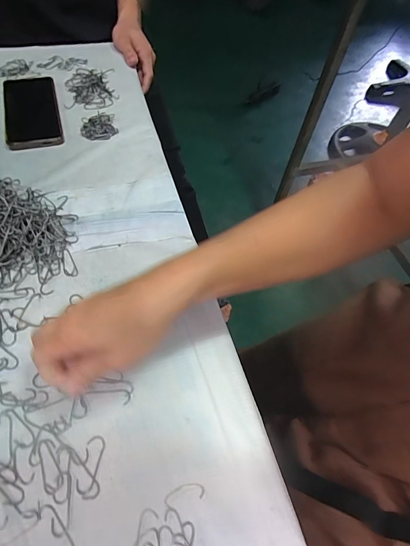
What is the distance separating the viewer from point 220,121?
1.948 m

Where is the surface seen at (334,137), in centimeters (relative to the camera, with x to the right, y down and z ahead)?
(71.3, -74.3, 202.5)

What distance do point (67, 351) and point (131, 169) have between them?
12.58 inches

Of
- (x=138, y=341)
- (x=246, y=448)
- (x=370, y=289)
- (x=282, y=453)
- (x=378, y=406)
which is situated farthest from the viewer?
(x=370, y=289)

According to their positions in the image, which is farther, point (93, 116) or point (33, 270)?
point (93, 116)

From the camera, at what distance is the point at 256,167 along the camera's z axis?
183.6 centimetres

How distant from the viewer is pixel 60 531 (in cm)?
23.1

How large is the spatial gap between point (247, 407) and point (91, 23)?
1017mm

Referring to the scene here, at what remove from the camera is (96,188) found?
1.467 feet

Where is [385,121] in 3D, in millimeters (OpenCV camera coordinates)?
(1081, -901, 2219)

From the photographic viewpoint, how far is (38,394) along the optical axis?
0.943 ft

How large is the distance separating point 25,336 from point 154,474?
18.1 cm

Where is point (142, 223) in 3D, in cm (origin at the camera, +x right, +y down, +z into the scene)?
(-7.9, -5.9, 41.9)

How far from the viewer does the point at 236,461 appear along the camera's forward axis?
0.894ft

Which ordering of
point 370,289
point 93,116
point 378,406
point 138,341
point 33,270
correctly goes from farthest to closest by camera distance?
1. point 93,116
2. point 370,289
3. point 33,270
4. point 378,406
5. point 138,341

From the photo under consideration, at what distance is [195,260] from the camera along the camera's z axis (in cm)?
24.7

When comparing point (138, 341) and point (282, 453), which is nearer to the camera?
point (138, 341)

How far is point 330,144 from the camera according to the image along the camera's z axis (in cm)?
198.5

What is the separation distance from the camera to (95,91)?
1.898ft

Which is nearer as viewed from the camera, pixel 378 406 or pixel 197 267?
pixel 197 267

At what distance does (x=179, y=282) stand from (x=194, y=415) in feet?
0.448

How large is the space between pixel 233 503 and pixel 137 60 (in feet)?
2.298

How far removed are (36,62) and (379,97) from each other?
7.754 ft
